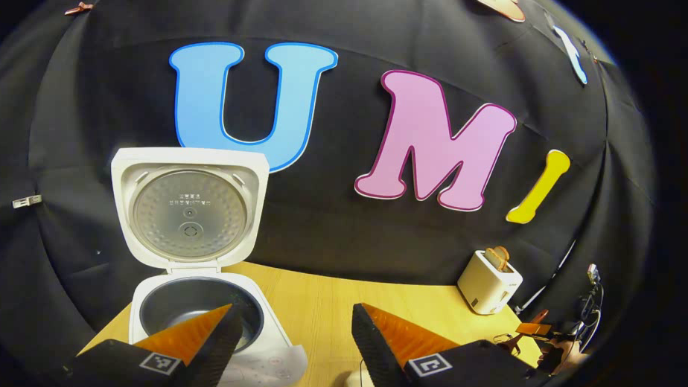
Estimate how far from the lens the spot at pixel (404, 301) is.

Roughly 657 millimeters

Estimate how far from the lens the spot at pixel (265, 151) is.

Roughly 440 millimeters

Estimate how far from the lens the spot at pixel (447, 260) is.

Roughly 675 millimeters

